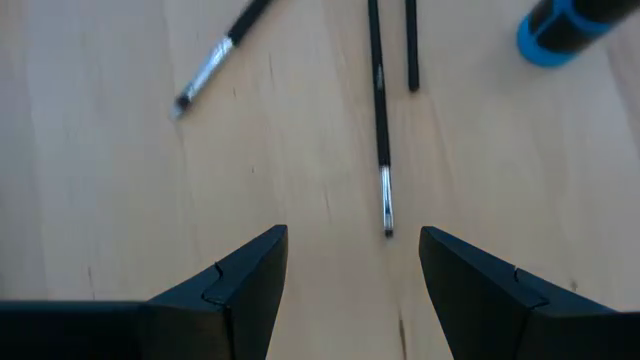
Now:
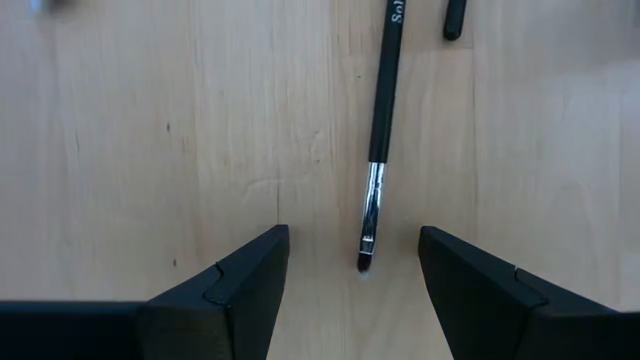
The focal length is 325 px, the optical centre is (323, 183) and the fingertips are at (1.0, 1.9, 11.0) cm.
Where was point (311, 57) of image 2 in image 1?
[335, 113]
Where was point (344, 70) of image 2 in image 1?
[355, 117]
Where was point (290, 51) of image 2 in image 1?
[322, 112]
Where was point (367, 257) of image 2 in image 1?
[390, 231]
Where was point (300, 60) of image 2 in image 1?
[329, 116]
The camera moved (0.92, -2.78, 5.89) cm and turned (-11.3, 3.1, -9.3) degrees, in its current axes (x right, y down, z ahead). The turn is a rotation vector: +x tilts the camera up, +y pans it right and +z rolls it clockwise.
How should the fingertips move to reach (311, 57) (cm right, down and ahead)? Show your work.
Same point in image 1: (335, 113)
Lens distortion: small
Without the rotation = (335, 113) rotated by (11.3, -3.1, 9.3) degrees = (335, 44)
Shift in x = 335 − 311 = 24 px
Pixels from centre = 335 − 323 = 12 px
Depth = (focal length × move right − pixels from centre × move ahead) / shift = (325 × 0.92 − 12 × 5.89) / 24 = (299 − 70.68) / 24 = 228.32 / 24 = 9.5 cm
Right of the camera = (x − centre x) × depth / focal length = (311 − 323) × 9.5 / 325 = -0.4 cm
Down from the camera = (y − centre y) × depth / focal length = (57 − 183) × 9.5 / 325 = -3.7 cm
Offset = (right, down, depth) − fingertips = (-0.4, -3.7, 9.5) − (1.0, 1.9, 11.0) = (-1.4, -5.6, -1.5) cm
Would the fingertips close on that exact spot? no
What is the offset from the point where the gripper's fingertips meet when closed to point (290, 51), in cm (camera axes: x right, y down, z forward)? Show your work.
Same point in image 1: (322, 112)
Lens distortion: small
Without the rotation = (322, 112) rotated by (11.3, -3.1, 9.3) degrees = (321, 40)
Shift in x = 321 − 290 = 31 px
Pixels from centre = 321 − 323 = -2 px
Depth = (focal length × move right − pixels from centre × move ahead) / shift = (325 × 0.92 − (-2) × 5.89) / 31 = (299 − (-11.78)) / 31 = 310.78 / 31 = 10.0 cm
Right of the camera = (x − centre x) × depth / focal length = (290 − 323) × 10.0 / 325 = -1.0 cm
Down from the camera = (y − centre y) × depth / focal length = (51 − 183) × 10.0 / 325 = -4.1 cm
Offset = (right, down, depth) − fingertips = (-1.0, -4.1, 10.0) − (1.0, 1.9, 11.0) = (-2.0, -6.0, -1.0) cm
Would the fingertips close on that exact spot? no
